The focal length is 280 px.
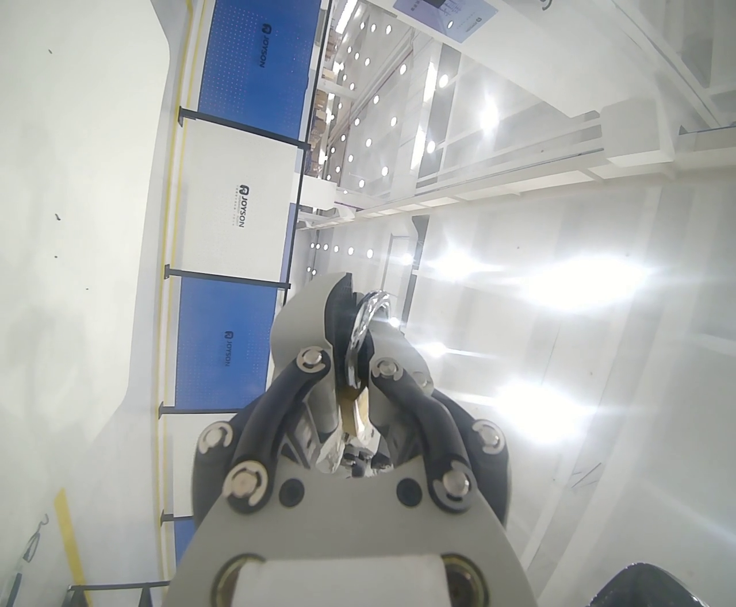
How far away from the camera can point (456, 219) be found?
4922mm

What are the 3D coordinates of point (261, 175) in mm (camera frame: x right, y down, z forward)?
(-940, -1247, 2652)

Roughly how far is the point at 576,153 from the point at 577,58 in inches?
53.26

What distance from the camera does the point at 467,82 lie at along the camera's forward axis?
441.5 cm

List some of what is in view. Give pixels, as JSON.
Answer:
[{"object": "silver shackle", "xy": [372, 304]}]

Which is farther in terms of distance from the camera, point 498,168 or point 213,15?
point 498,168

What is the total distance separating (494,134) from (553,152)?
3.262 ft

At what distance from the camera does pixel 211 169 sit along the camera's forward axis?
8.196 feet

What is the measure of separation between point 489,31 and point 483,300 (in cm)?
335.8

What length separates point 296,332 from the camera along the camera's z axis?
111 millimetres

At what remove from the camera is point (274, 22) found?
2.34m

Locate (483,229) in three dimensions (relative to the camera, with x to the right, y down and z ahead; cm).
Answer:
(209.2, -122.1, 451.7)

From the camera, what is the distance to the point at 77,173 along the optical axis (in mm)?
254

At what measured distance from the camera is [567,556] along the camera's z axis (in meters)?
3.17

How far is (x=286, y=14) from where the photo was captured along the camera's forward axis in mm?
2352

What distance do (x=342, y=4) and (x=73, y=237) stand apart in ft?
14.20

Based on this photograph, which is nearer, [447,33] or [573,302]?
[447,33]
